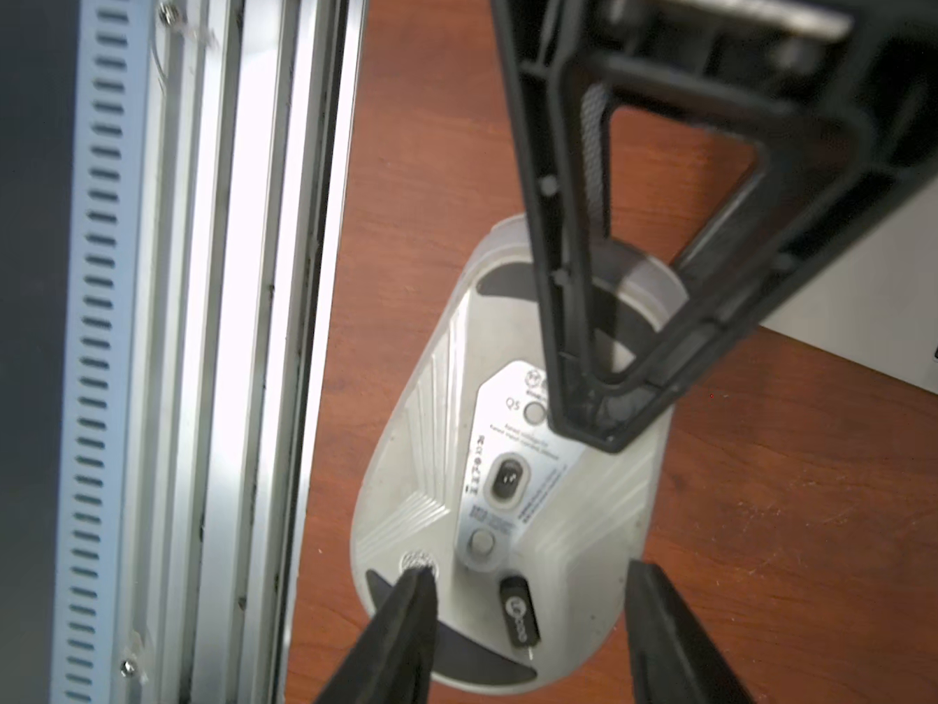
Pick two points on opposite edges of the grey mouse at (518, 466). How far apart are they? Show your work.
Real size ≈ 5.9 cm
Opposite edges: (394, 407), (649, 529)
Apparent size = √((649 - 394)² + (529 - 407)²) = 283 px
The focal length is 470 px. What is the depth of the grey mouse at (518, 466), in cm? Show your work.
Distance from the camera = focal length × real size / apparent size = 470 × 5.9 / 283 = 9.8 cm
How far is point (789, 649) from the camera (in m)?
0.272
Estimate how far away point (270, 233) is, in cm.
25.4
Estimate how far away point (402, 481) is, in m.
0.101
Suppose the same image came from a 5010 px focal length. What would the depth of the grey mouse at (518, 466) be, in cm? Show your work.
Distance from the camera = focal length × real size / apparent size = 5010 × 5.9 / 283 = 104.4 cm
